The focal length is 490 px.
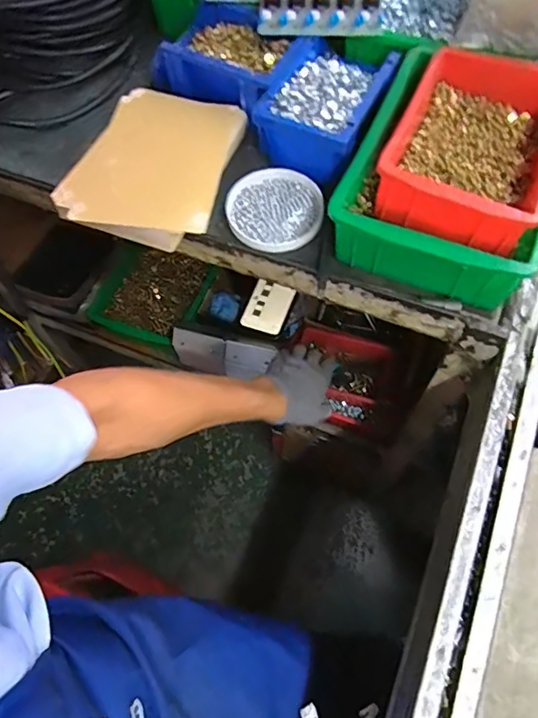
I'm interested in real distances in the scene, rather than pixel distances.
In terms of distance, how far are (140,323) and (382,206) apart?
579 mm

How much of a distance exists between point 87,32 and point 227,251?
37.2 cm

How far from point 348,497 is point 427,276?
70.7 cm

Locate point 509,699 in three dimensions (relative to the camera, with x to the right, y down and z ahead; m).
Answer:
(0.170, 0.241, 0.351)

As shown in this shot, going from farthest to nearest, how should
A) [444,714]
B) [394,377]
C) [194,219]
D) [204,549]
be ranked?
[204,549]
[394,377]
[194,219]
[444,714]

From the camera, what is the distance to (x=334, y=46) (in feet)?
1.82

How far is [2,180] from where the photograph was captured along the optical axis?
1.832ft

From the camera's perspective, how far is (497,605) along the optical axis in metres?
0.37

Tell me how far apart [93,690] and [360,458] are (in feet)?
2.42

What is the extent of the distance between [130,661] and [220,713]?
10.2 cm

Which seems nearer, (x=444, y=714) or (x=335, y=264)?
(x=444, y=714)

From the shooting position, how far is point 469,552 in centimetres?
38.8

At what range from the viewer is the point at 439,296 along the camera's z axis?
470 mm

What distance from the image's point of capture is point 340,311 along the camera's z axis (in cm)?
90.4

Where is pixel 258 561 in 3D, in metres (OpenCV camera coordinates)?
(-0.024, 0.436, 1.057)

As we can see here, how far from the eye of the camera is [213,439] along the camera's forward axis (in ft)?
3.92

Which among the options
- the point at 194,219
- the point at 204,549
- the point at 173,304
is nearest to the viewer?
the point at 194,219

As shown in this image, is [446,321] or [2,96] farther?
[2,96]

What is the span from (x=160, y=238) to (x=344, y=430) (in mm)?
485

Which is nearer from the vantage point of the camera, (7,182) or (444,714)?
(444,714)

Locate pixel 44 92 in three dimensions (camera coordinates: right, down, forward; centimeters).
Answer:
(-26.9, -31.8, 58.8)

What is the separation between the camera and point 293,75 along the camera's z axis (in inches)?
20.05

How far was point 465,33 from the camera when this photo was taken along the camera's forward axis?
0.51 meters
